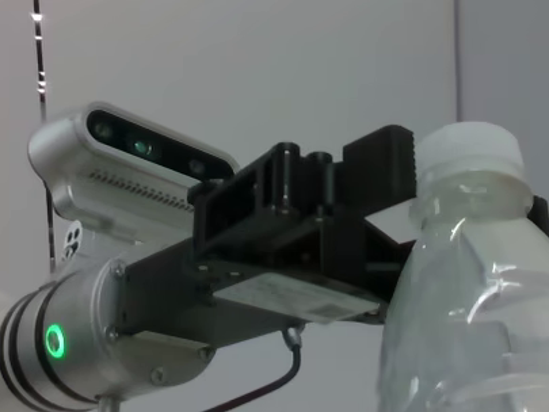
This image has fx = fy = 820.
[INFO] estimated depth of the point at (365, 388) (cm): 83.5
[INFO] direct distance the point at (136, 285)–the point at (365, 388) (cm): 58.6
[INFO] sensor-to-point at (353, 130) distance (cm): 83.4
[INFO] less depth (the point at (117, 300) vs the point at (76, 267)): point at (117, 300)
[INFO] closer to camera (the point at (399, 12) vs the point at (136, 285)): point at (136, 285)
